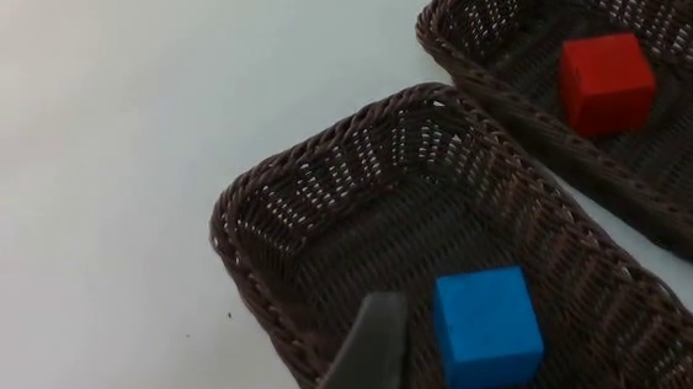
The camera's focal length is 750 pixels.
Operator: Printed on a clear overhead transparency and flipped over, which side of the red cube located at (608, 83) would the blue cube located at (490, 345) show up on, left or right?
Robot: right
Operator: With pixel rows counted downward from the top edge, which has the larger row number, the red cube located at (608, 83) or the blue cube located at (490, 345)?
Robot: the blue cube
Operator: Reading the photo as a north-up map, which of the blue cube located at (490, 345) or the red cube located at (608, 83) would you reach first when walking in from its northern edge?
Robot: the red cube
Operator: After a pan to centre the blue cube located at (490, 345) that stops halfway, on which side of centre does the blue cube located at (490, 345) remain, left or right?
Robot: right
